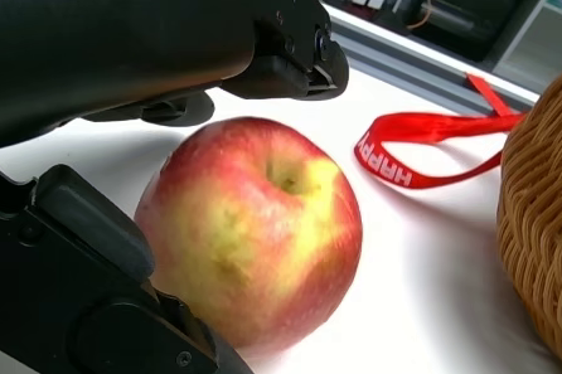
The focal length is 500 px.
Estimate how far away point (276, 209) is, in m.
0.122
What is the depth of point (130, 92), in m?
0.075
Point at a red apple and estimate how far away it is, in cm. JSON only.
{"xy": [247, 217], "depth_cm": 11.9}
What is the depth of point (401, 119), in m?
0.305
